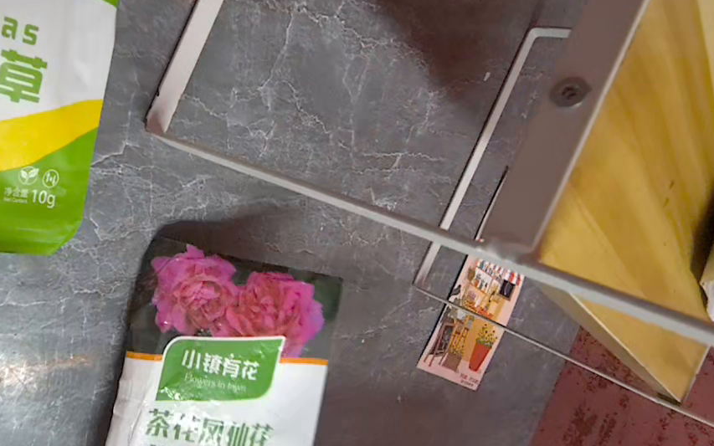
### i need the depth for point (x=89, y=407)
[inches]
roughly 9.9 in

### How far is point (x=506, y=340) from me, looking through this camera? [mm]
roughly 657 mm

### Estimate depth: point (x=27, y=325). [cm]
roughly 21.1 cm

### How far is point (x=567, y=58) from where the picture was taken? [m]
roughly 0.151 m

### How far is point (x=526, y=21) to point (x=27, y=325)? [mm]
roughly 412 mm

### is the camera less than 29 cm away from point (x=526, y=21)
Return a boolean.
false

